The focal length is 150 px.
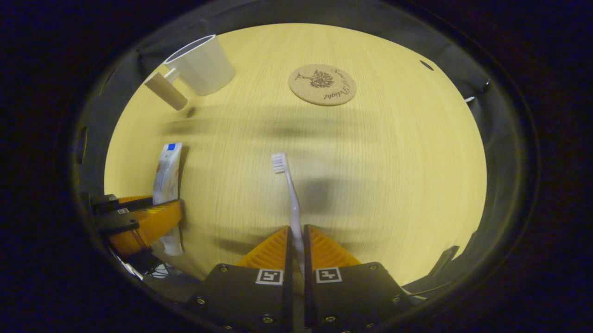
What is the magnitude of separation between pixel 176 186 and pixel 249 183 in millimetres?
96

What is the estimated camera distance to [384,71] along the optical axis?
6.71 inches

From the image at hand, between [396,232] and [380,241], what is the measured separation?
0.024m

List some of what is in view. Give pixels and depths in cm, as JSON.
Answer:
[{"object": "coaster", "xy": [322, 84], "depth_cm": 16.0}, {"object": "toothbrush", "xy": [295, 213], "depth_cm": 13.8}]

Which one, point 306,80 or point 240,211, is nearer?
point 240,211

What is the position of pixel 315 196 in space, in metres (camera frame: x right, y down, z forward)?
(0.018, 0.028, 0.142)

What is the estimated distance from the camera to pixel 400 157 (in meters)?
0.147

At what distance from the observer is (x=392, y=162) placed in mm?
146

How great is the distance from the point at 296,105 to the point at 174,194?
0.616ft

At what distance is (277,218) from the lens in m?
0.139

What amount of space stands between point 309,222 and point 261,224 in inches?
1.93

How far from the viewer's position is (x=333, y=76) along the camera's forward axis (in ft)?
0.534

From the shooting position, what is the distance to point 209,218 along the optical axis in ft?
0.450

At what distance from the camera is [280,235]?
0.121m

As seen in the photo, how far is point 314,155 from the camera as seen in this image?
5.81 inches

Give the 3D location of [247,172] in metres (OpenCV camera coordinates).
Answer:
(-0.051, 0.002, 0.145)
